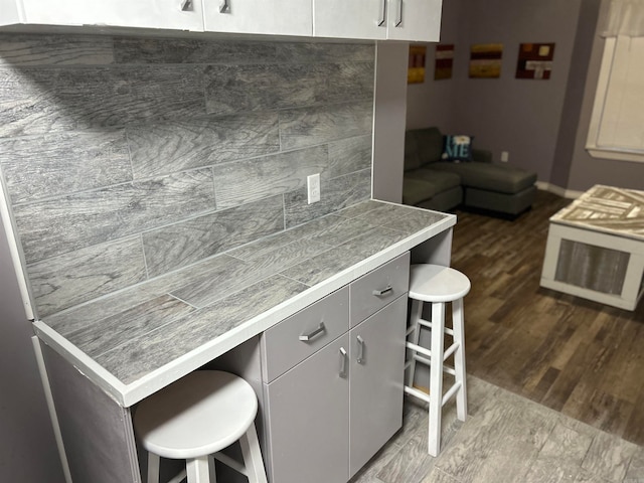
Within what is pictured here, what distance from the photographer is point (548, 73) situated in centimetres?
580

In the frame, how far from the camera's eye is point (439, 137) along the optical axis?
231 inches

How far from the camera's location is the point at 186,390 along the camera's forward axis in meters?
1.40

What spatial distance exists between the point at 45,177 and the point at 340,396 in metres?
1.14

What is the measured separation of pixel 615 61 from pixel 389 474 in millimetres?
5245

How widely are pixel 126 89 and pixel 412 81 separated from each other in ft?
15.5

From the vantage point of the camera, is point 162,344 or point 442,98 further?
point 442,98

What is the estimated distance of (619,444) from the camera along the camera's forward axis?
7.02ft

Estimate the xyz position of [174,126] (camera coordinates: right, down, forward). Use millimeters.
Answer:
(-458, -358, 1497)

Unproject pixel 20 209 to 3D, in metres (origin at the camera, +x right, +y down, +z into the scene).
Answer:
(-0.75, -0.08, 1.20)

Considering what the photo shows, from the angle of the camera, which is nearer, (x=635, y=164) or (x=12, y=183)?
(x=12, y=183)

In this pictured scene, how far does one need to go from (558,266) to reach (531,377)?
1.22 m

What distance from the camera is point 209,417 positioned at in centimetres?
130

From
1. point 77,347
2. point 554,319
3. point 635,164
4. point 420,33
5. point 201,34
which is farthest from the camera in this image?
point 635,164

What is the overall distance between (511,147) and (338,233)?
5.17 m

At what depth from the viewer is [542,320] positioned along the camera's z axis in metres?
3.18

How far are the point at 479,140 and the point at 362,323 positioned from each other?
219 inches

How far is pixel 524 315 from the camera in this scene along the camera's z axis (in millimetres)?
3240

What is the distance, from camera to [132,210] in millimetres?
1440

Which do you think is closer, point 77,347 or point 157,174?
point 77,347

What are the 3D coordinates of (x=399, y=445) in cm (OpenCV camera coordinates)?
(35, 91, 215)

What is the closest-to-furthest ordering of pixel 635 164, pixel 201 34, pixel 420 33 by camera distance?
1. pixel 201 34
2. pixel 420 33
3. pixel 635 164

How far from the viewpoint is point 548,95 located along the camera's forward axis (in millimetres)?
5863
